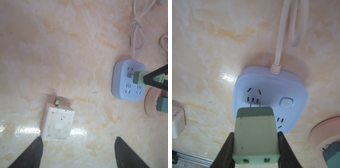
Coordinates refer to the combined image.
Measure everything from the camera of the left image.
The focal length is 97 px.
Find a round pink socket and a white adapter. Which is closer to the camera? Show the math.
Round pink socket: at (151, 98), depth ≈ 30.9 cm
White adapter: at (57, 122), depth ≈ 17.7 cm
Compare the depths: 17.7 < 30.9
Closer: white adapter
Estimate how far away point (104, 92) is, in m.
0.255
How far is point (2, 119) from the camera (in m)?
0.168
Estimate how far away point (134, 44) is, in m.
0.260
